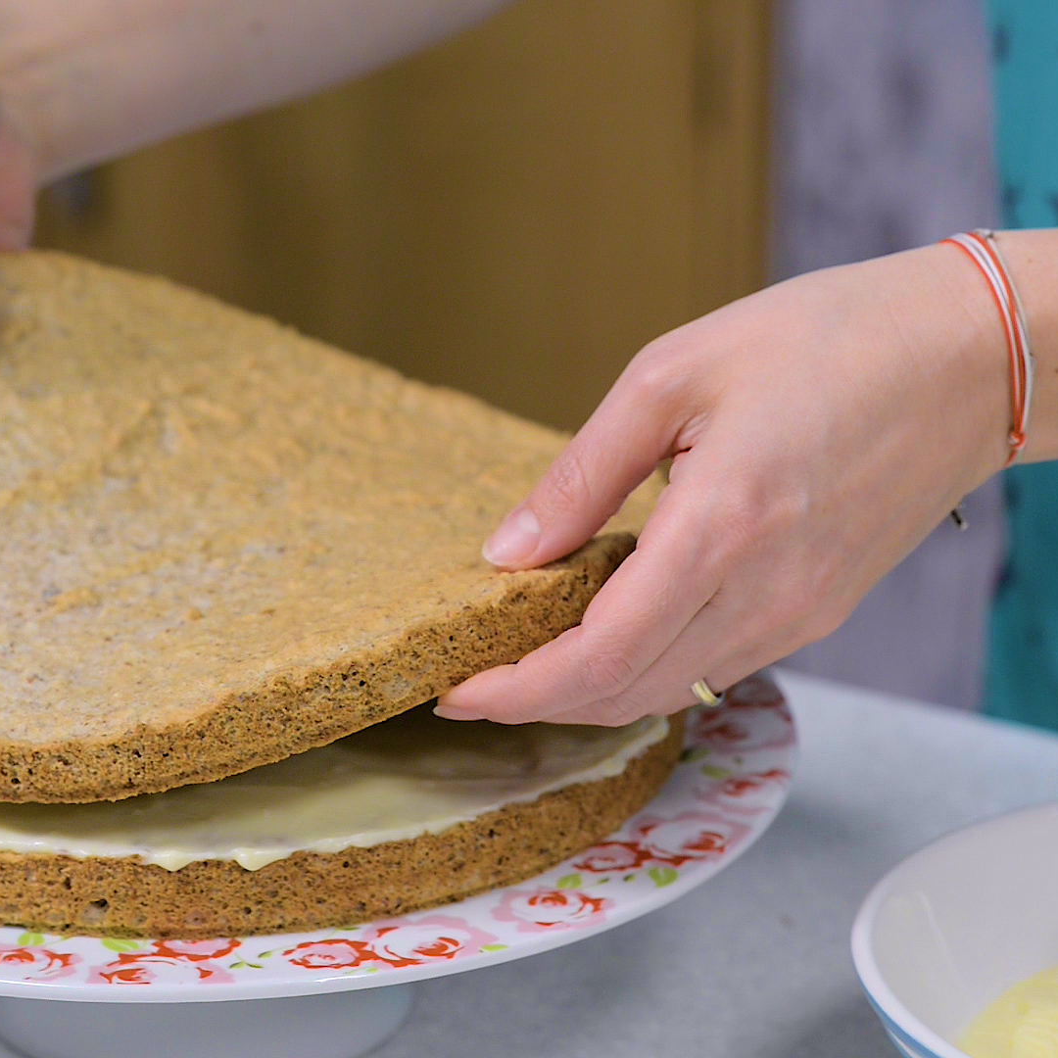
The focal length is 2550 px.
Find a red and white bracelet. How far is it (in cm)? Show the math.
Position in the image: (1013, 330)
Endpoints: (983, 228), (1020, 451)
Span in pixels = √((1020 − 983)² + (451 − 228)²) = 226 px
Actual span ≈ 5.4 cm
Distance from the camera = focal length × actual span ÷ span in pixels = 2550 × 5.4 ÷ 226 = 60.9 cm
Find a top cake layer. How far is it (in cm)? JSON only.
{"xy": [108, 539], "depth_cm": 71.2}
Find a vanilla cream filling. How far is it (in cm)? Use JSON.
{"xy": [224, 810], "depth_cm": 62.9}
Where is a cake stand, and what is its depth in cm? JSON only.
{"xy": [161, 976], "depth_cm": 58.9}
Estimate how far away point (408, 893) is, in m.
0.625
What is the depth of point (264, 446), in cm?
76.2
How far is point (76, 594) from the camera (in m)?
0.679
